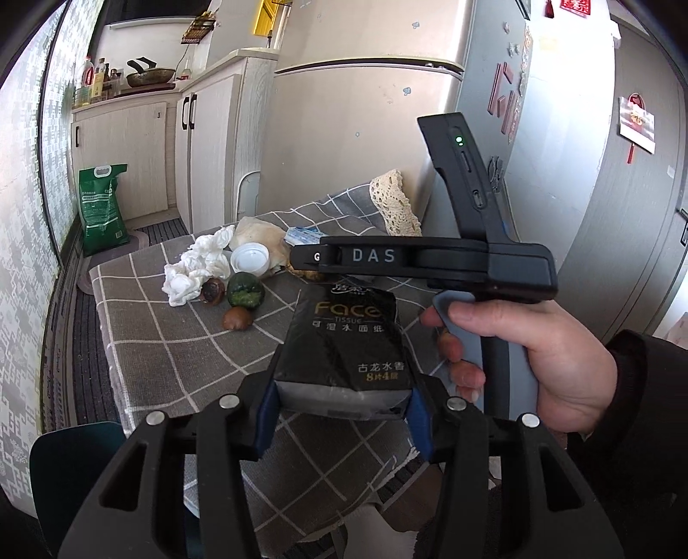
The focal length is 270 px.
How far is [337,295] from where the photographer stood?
0.131m

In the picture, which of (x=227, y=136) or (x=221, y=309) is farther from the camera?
(x=227, y=136)

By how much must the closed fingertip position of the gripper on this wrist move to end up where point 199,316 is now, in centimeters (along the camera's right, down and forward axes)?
(-9.6, -1.4, 2.9)

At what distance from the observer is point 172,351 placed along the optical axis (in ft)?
0.397

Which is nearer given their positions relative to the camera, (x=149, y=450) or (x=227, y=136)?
(x=149, y=450)

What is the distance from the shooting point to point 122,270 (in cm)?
15.7

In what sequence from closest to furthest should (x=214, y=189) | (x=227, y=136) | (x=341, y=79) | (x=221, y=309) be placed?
(x=221, y=309) → (x=341, y=79) → (x=227, y=136) → (x=214, y=189)

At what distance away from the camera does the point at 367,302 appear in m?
0.128

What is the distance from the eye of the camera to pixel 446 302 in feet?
0.511

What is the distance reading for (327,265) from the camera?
13.1cm

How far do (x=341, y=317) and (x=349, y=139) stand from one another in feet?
0.985

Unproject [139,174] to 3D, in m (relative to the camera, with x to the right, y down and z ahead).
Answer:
(-1.005, -0.551, 0.941)

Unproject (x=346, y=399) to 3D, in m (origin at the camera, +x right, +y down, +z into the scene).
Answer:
(0.002, 0.041, 0.088)

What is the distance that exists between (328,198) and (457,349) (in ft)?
0.850

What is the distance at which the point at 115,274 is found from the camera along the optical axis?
0.147 m

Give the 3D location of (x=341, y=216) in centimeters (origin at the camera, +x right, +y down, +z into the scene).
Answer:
(0.0, -8.7, 32.7)

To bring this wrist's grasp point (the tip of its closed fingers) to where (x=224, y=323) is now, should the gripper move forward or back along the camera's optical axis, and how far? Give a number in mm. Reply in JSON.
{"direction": "forward", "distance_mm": 30}

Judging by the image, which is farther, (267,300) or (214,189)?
(214,189)

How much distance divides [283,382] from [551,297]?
4.82 inches

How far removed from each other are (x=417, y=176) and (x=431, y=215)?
75 millimetres

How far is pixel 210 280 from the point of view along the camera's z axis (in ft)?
0.576

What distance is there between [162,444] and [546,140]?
29.38 inches

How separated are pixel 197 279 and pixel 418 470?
1.903 feet

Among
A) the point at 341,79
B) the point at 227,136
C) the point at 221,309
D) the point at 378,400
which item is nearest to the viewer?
the point at 378,400

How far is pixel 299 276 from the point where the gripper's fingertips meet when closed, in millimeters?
108

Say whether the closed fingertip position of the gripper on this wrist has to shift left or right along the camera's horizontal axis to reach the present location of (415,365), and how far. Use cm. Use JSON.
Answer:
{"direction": "right", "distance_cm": 2.9}

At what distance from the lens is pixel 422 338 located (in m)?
0.178
